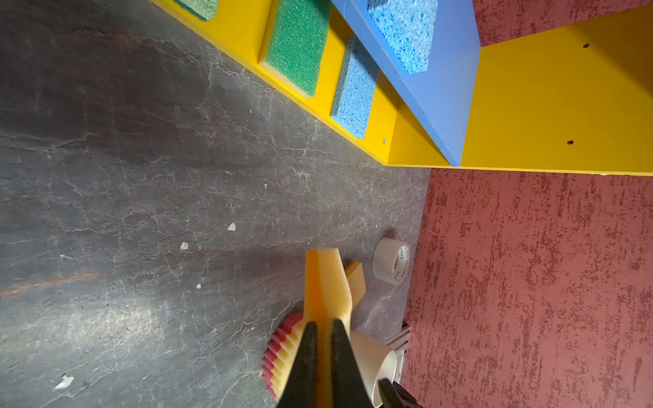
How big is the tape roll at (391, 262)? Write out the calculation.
Real size ≈ 8.7 cm
Edges: (386, 281), (396, 240)
Apparent size = √((396 − 386)² + (281 − 240)²) = 42 px
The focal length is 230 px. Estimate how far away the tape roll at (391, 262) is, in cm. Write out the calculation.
Distance = focal length × real size / apparent size = 230 × 8.7 / 42 = 47.6 cm
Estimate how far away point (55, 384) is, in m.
0.167
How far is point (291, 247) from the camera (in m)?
0.322
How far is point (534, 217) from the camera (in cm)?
58.8
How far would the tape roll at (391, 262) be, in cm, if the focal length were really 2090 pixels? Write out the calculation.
Distance = focal length × real size / apparent size = 2090 × 8.7 / 42 = 432.9 cm
